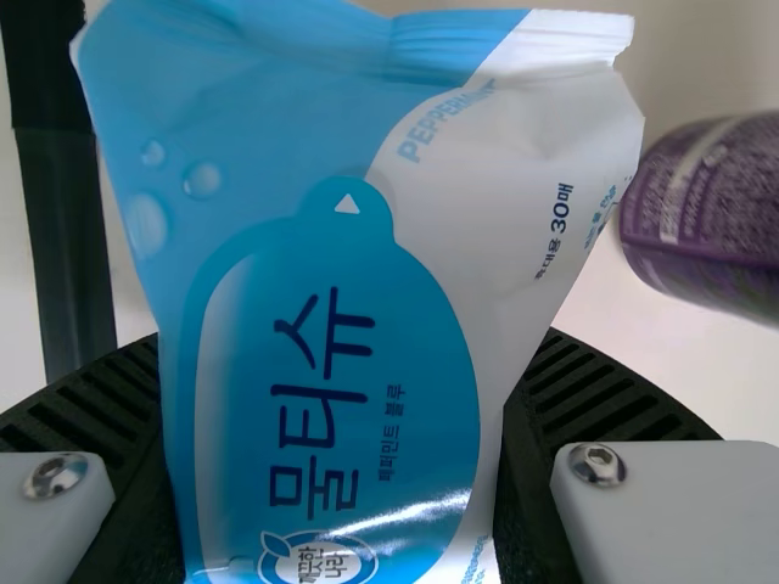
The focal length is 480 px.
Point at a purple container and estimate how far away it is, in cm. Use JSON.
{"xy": [712, 213], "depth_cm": 11.4}
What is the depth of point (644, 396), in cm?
8.1
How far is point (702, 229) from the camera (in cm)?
11.8
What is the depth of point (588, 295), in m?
0.156
